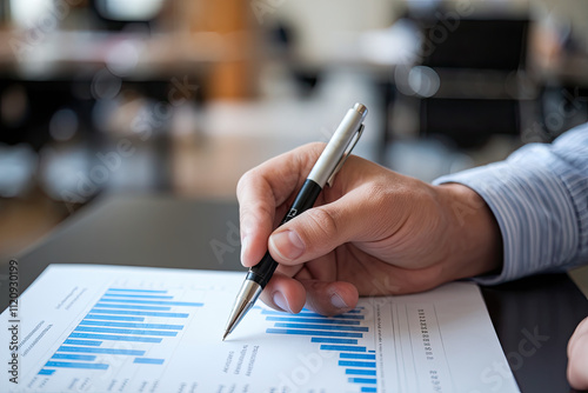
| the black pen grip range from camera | 45.6 cm |
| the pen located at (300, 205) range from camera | 45.9 cm |
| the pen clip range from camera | 47.7 cm |
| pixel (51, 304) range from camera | 44.9 cm |
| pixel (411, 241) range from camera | 47.3 cm |
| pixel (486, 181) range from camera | 50.3 cm |
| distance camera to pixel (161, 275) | 48.4 cm |
